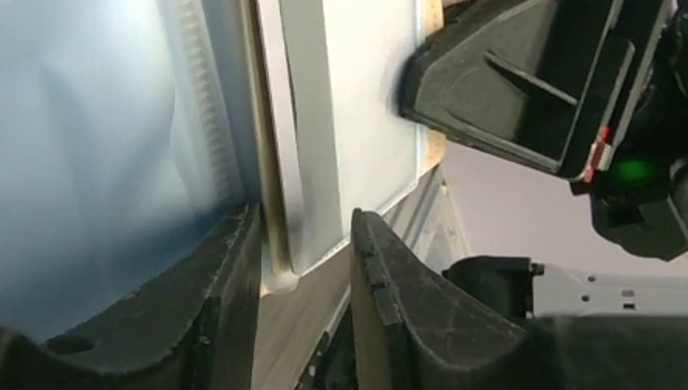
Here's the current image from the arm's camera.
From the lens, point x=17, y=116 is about 9.9 centimeters away.
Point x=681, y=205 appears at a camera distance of 32.5 centimeters.
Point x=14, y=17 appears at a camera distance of 9.4 centimeters.
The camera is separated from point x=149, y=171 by 12.3 centimeters.
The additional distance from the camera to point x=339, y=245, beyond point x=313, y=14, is 3.0 centimeters.
